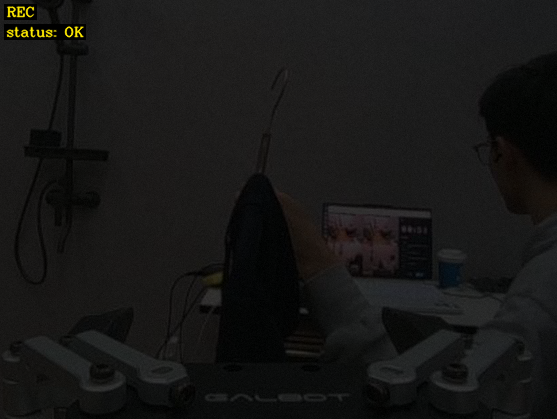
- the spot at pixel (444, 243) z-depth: 184 centimeters
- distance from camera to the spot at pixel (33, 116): 182 centimeters
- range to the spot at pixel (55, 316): 189 centimeters
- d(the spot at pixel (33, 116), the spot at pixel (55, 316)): 73 centimeters
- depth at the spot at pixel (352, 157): 181 centimeters
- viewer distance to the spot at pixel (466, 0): 176 centimeters
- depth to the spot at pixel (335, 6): 177 centimeters
